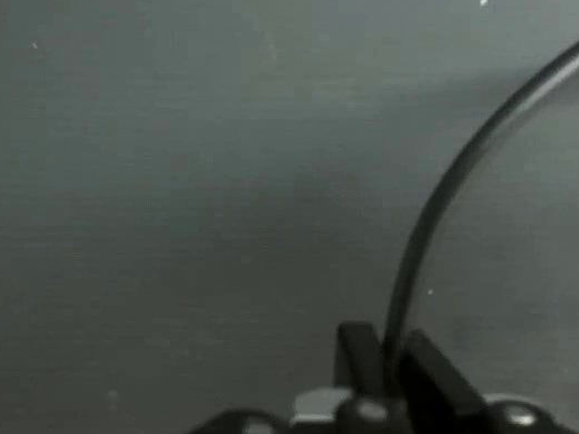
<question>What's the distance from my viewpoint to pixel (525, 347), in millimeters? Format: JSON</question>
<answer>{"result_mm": 295}</answer>
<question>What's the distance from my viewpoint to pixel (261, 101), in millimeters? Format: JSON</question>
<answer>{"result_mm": 275}</answer>
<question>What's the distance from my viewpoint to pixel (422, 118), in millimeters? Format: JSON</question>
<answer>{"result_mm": 273}</answer>
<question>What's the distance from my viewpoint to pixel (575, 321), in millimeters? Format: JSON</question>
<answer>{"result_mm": 291}</answer>
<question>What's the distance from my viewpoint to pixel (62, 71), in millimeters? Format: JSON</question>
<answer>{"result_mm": 277}</answer>
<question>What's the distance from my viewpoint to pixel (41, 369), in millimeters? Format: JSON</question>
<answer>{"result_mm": 312}</answer>
